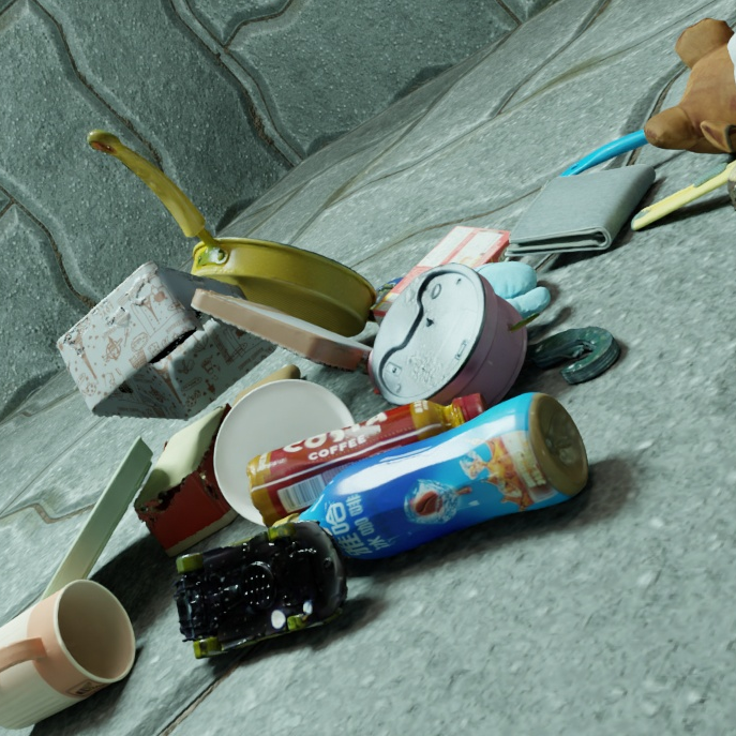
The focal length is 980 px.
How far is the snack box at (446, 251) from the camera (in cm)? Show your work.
Edges: (374, 306), (509, 237)
True size ≈ 15.4 cm
Size in the image = √((509 − 374)² + (306 − 237)²) = 152 px
Depth = focal length × true size / size in the image = 980 × 15.4 / 152 = 99.3 cm
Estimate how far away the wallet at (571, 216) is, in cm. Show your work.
Edges: (506, 252), (653, 167)
True size ≈ 15.7 cm
Size in the image = √((653 − 506)² + (252 − 167)²) = 170 px
Depth = focal length × true size / size in the image = 980 × 15.7 / 170 = 90.5 cm
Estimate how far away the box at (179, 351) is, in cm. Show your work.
Edges: (89, 409), (235, 287)
True size ≈ 17.1 cm
Size in the image = √((235 − 89)² + (409 − 287)²) = 190 px
Depth = focal length × true size / size in the image = 980 × 17.1 / 190 = 88.2 cm
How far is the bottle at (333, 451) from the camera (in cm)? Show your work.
Edges: (251, 496), (480, 395)
True size ≈ 17.7 cm
Size in the image = √((480 − 251)² + (496 − 395)²) = 250 px
Depth = focal length × true size / size in the image = 980 × 17.7 / 250 = 69.4 cm
